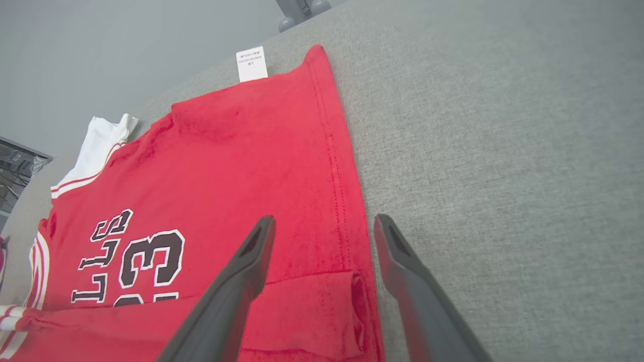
Does the small white tag have a width smaller than 5.3 cm? True or false?
=> True.
From the small white tag, which vertical direction in the image leads to the garment at (242, 159)? Say up or down.
=> Down.
